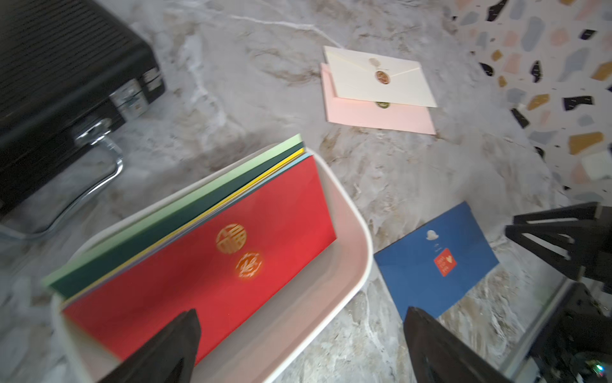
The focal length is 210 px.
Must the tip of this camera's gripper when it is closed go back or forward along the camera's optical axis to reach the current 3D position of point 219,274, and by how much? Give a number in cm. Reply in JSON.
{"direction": "forward", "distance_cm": 9.3}

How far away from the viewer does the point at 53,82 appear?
0.179 metres

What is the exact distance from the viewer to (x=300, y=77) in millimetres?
348

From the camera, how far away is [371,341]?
265 millimetres

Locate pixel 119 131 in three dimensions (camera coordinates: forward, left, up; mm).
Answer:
(244, 208, 73)

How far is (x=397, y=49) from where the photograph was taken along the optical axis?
45.1 centimetres

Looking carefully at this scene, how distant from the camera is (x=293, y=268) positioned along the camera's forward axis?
0.235 metres

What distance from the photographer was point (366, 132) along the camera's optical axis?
358 mm

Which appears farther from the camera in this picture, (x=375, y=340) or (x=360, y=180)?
(x=360, y=180)

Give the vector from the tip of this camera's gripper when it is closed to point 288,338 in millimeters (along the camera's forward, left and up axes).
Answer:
(100, 12, -68)

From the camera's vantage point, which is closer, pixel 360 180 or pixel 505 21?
pixel 360 180

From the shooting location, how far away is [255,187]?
201 millimetres

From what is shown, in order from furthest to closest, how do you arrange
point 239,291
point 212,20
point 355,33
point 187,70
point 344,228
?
point 355,33, point 212,20, point 187,70, point 344,228, point 239,291

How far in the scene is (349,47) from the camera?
40.6 centimetres

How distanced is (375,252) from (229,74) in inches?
12.47

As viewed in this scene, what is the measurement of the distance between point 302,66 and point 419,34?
0.339m

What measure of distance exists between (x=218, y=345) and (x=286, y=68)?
0.362 metres

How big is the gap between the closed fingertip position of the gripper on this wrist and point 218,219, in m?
0.118

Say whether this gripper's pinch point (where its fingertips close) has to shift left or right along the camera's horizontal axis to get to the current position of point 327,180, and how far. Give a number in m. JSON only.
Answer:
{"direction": "right", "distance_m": 0.028}

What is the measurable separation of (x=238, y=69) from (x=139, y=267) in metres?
0.278

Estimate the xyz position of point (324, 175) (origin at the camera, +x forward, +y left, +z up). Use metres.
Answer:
(0.241, -0.024, 0.025)

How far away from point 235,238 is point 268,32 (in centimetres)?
33.5

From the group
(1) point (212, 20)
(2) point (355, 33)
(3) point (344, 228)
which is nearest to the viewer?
(3) point (344, 228)

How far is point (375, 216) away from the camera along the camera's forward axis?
1.041 feet

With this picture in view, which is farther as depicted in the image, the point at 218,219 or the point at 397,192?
the point at 397,192

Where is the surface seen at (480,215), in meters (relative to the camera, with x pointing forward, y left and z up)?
(0.387, -0.323, -0.027)

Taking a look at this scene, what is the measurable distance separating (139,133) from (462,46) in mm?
725
